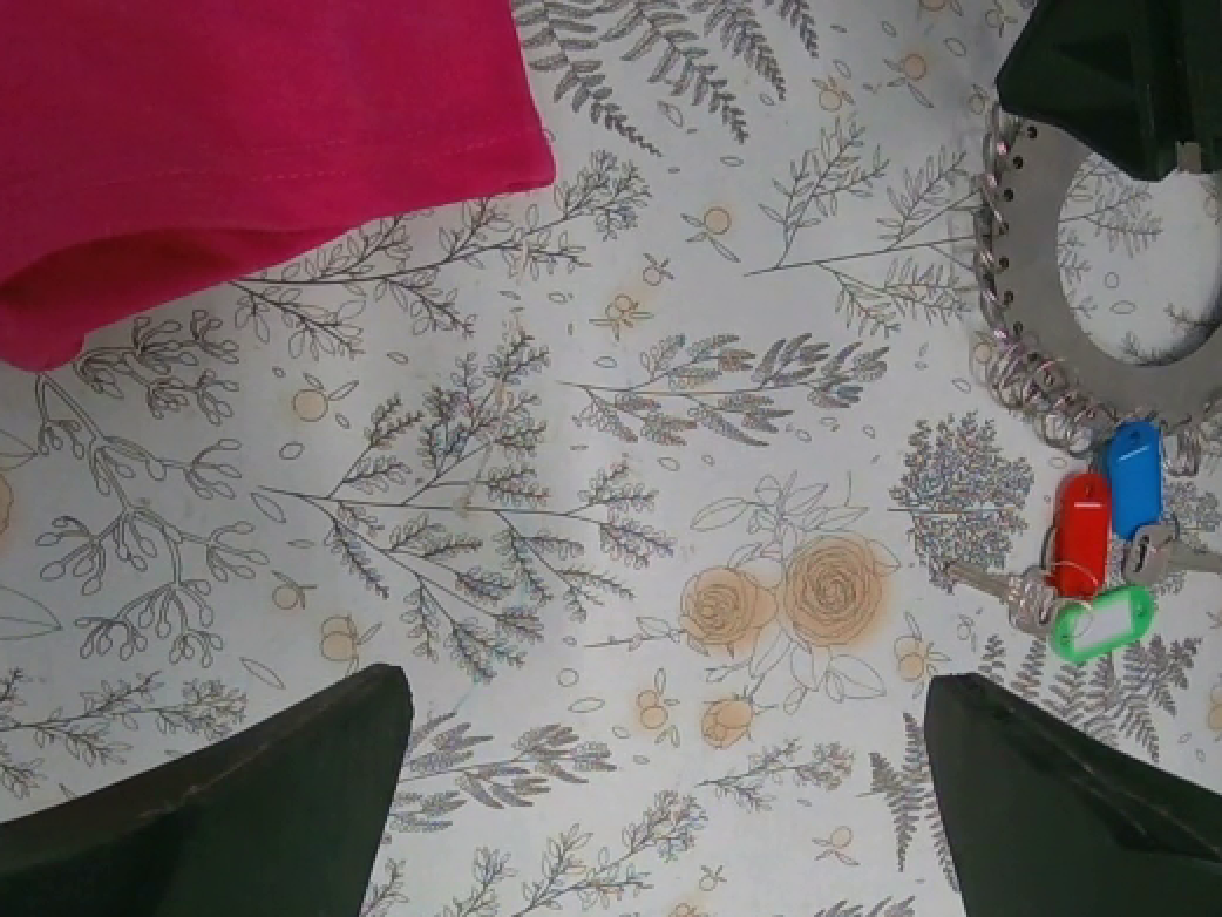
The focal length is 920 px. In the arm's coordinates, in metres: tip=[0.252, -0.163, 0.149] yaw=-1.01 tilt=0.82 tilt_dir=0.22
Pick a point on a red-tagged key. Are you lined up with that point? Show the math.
Red-tagged key: pixel (1084, 505)
Where the gripper would land, going straight down: (515, 585)
Error right in the image ~ 0.210 m
Error up in the image ~ 0.023 m
Image right, in the arm's axes = (cos(yaw), sin(yaw)) = (cos(-1.01), sin(-1.01)) = (0.532, -0.847)
Image up, in the arm's axes = (-sin(yaw), cos(yaw)) = (0.847, 0.532)
Move = error right * image right + error up * image up = 0.210 * (0.532, -0.847) + 0.023 * (0.847, 0.532) = (0.131, -0.166) m
Goal = tip + move = (0.252, -0.163) + (0.131, -0.166) = (0.383, -0.329) m
Distance to move = sqrt(0.131**2 + (-0.166)**2) = 0.211 m
Lined up (within 0.02 m)? 0.211 >= 0.02, so no
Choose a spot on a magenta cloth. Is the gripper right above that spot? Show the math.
Magenta cloth: pixel (134, 153)
Where the gripper would land, going straight down: (515, 585)
Error right in the image ~ -0.091 m
Error up in the image ~ 0.108 m
Image right, in the arm's axes = (cos(yaw), sin(yaw)) = (cos(-1.01), sin(-1.01)) = (0.532, -0.847)
Image up, in the arm's axes = (-sin(yaw), cos(yaw)) = (0.847, 0.532)
Move = error right * image right + error up * image up = -0.091 * (0.532, -0.847) + 0.108 * (0.847, 0.532) = (0.043, 0.135) m
Goal = tip + move = (0.252, -0.163) + (0.043, 0.135) = (0.295, -0.028) m
Distance to move = sqrt(0.043**2 + 0.135**2) = 0.142 m
Lined up (within 0.02 m)? 0.142 >= 0.02, so no
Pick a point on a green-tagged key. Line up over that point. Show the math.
Green-tagged key: pixel (1094, 627)
Where the gripper would land, going straight down: (515, 585)
Error right in the image ~ 0.222 m
Error up in the image ~ -0.025 m
Image right, in the arm's axes = (cos(yaw), sin(yaw)) = (cos(-1.01), sin(-1.01)) = (0.532, -0.847)
Image up, in the arm's axes = (-sin(yaw), cos(yaw)) = (0.847, 0.532)
Move = error right * image right + error up * image up = 0.222 * (0.532, -0.847) + (-0.025) * (0.847, 0.532) = (0.097, -0.201) m
Goal = tip + move = (0.252, -0.163) + (0.097, -0.201) = (0.349, -0.364) m
Distance to move = sqrt(0.097**2 + (-0.201)**2) = 0.223 m
Lined up before moving (within 0.02 m)? 0.223 >= 0.02, so no
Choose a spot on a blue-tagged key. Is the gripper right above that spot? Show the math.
Blue-tagged key: pixel (1131, 458)
Where the gripper would land, going straight down: (515, 585)
Error right in the image ~ 0.228 m
Error up in the image ~ 0.040 m
Image right, in the arm's axes = (cos(yaw), sin(yaw)) = (cos(-1.01), sin(-1.01)) = (0.532, -0.847)
Image up, in the arm's axes = (-sin(yaw), cos(yaw)) = (0.847, 0.532)
Move = error right * image right + error up * image up = 0.228 * (0.532, -0.847) + 0.040 * (0.847, 0.532) = (0.155, -0.172) m
Goal = tip + move = (0.252, -0.163) + (0.155, -0.172) = (0.407, -0.335) m
Distance to move = sqrt(0.155**2 + (-0.172)**2) = 0.232 m
Lined up (within 0.02 m)? 0.232 >= 0.02, so no
